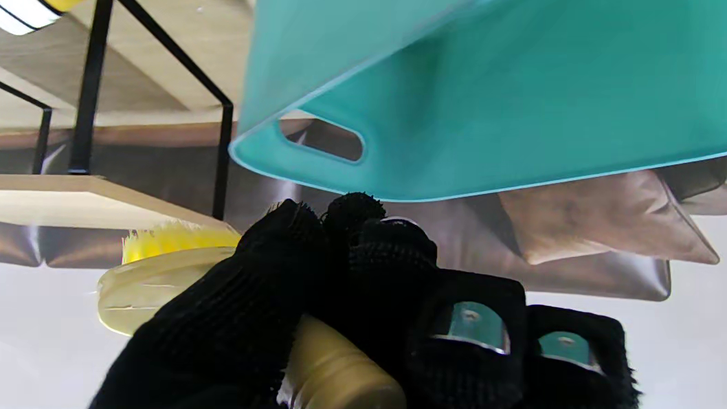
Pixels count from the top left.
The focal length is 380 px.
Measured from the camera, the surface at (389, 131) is 301 millimeters away.
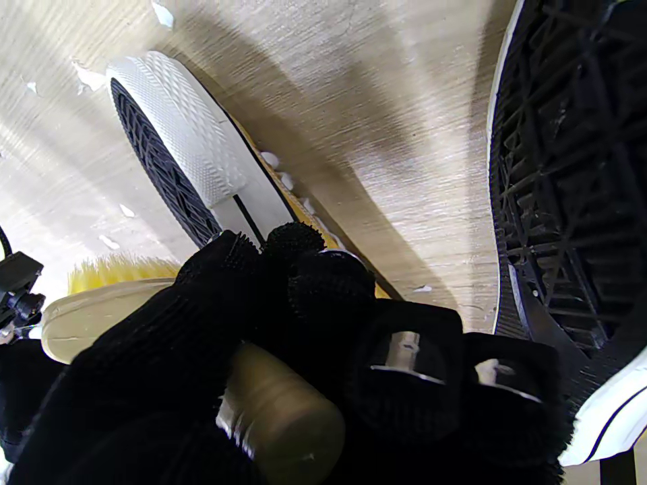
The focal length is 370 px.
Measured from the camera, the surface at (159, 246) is 336 millimeters away.
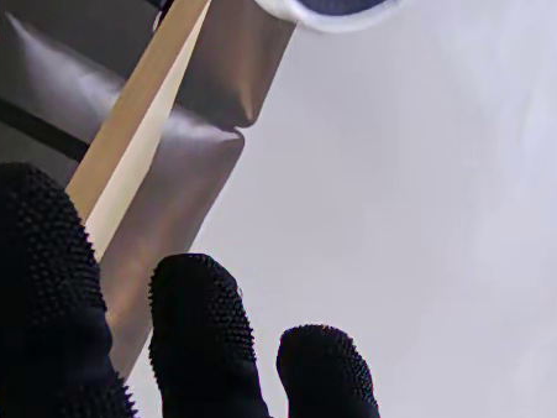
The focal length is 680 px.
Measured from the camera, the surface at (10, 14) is 511 millimeters away.
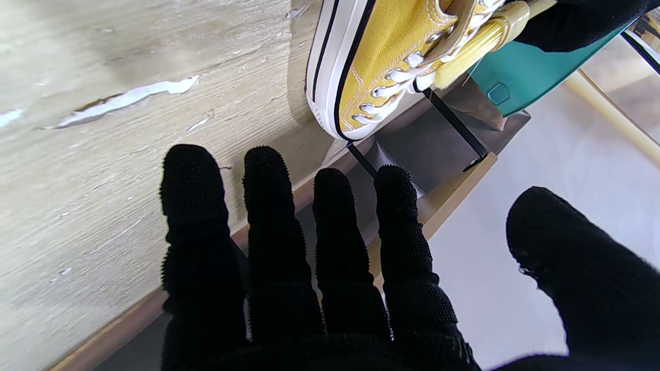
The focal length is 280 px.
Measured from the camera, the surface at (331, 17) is 156 millimeters away.
